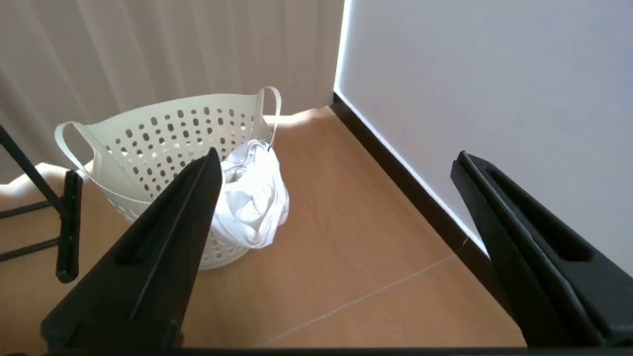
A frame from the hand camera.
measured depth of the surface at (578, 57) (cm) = 55
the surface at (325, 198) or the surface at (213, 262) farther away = surface at (325, 198)
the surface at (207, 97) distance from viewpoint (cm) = 88
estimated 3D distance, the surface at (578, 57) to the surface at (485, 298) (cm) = 62
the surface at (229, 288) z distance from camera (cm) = 84
